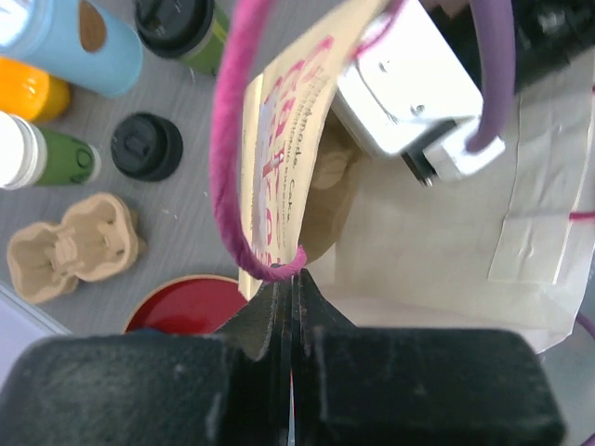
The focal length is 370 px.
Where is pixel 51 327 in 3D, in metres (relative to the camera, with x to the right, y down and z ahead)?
(-0.394, 0.164, 0.576)

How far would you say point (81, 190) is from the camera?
1.781ft

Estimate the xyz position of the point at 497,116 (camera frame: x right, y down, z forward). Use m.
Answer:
(0.071, -0.039, 0.129)

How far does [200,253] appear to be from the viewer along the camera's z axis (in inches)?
19.23

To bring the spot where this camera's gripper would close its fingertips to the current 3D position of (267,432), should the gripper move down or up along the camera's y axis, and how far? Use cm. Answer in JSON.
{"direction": "down", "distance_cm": 1.8}

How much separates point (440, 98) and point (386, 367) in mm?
129

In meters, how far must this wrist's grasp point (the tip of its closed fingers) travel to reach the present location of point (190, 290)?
0.368

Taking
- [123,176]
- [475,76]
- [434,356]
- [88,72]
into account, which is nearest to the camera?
[434,356]

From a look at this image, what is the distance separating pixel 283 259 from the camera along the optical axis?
13.9 centimetres

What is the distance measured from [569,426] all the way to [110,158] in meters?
0.649

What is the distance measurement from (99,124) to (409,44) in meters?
0.522

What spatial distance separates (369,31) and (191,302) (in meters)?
0.428

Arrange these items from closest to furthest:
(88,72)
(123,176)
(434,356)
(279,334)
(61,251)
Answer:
(434,356) < (279,334) < (88,72) < (61,251) < (123,176)

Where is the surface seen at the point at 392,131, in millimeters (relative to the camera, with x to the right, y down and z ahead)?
(37, -36, 142)

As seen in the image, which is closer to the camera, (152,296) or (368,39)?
(368,39)

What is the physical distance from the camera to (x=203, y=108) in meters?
0.480

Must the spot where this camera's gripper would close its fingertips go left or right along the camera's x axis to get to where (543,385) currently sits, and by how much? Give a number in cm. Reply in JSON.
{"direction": "right", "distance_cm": 2.5}

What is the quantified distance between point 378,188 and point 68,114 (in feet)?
1.564

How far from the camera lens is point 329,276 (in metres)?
0.435

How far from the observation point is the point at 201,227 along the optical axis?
48.7 centimetres

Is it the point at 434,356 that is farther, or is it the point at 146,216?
the point at 146,216

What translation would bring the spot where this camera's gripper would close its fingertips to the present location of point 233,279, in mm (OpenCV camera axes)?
(-80, 52, 326)

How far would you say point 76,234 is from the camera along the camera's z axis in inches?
19.13

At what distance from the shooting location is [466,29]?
0.189m

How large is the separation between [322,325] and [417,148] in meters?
0.096

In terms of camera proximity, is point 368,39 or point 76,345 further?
point 368,39

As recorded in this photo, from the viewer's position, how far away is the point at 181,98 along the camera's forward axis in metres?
0.488
